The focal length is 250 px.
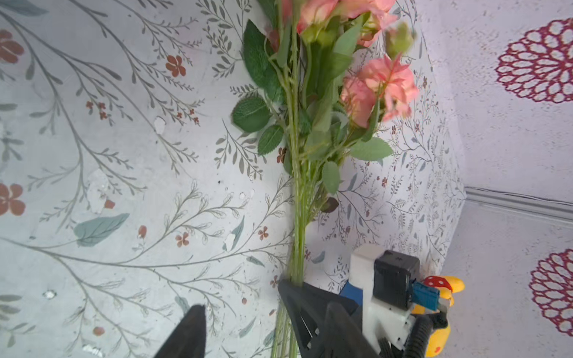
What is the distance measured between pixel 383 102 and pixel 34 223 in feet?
0.980

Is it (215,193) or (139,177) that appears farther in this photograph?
(215,193)

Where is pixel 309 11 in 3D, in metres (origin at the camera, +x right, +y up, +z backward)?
(0.019, 0.133, -0.210)

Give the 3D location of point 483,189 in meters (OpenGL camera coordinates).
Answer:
(0.566, -0.028, -0.753)

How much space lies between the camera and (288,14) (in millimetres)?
210

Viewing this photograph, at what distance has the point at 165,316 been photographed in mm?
198

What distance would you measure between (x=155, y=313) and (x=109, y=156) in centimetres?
12.1

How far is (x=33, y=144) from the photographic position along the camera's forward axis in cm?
12.9

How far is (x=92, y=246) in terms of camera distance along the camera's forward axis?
0.156m

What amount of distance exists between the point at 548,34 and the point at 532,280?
569 mm

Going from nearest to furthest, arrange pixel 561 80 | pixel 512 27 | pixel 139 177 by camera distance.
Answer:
pixel 139 177 < pixel 512 27 < pixel 561 80

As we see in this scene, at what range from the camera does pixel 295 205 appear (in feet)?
0.857

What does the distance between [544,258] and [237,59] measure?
87.8 centimetres

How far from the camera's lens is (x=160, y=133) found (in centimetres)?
17.2

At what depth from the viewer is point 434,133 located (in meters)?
0.506

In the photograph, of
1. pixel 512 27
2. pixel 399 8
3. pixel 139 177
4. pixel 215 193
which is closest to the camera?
pixel 139 177

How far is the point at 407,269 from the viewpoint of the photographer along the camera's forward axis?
200 mm

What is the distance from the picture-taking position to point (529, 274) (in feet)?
2.207

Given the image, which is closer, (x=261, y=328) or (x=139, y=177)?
(x=139, y=177)

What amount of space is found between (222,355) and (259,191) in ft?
0.515

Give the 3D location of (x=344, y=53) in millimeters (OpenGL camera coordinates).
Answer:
(52, 107, -228)

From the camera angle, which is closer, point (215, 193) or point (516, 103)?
point (215, 193)

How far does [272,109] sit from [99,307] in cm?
19.8
